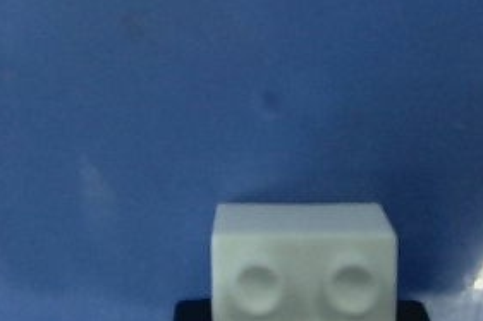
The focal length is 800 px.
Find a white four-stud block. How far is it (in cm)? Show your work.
Position in the image: (303, 309)
Opposite edges: (212, 307), (394, 307)
Size in the image = 394 − 212 = 182 px
Real size ≈ 3.1 cm
Depth = focal length × real size / size in the image = 800 × 3.1 / 182 = 13.6 cm
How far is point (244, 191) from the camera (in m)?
0.154
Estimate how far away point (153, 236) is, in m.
0.156
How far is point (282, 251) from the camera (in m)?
0.137
